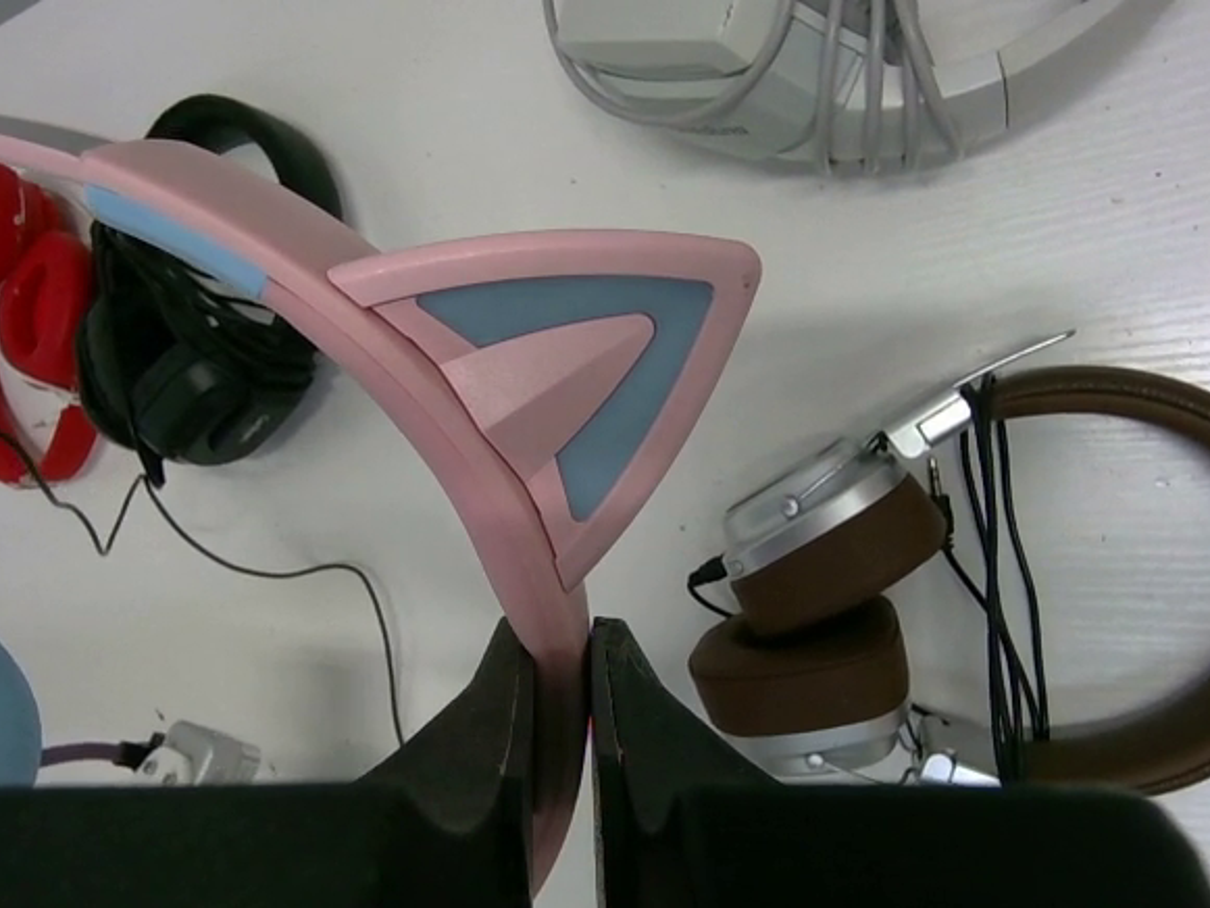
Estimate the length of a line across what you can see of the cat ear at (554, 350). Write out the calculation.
Actual size ≈ 3.7 cm
Endpoints: (470, 415), (702, 238)
Apparent size = √((702 − 470)² + (415 − 238)²) = 292 px
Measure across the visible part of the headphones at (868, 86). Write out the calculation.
Actual size ≈ 16.2 cm
Endpoints: (575, 86), (1079, 86)
Apparent size = 1079 − 575 = 504 px
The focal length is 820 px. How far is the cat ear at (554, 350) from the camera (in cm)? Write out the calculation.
Depth = focal length × actual size ÷ apparent size = 820 × 3.7 ÷ 292 = 10.4 cm
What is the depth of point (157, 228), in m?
0.097
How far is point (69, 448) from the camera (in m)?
0.519
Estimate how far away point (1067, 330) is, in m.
0.276
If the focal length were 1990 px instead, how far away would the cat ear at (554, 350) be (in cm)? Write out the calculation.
Depth = focal length × actual size ÷ apparent size = 1990 × 3.7 ÷ 292 = 25.2 cm
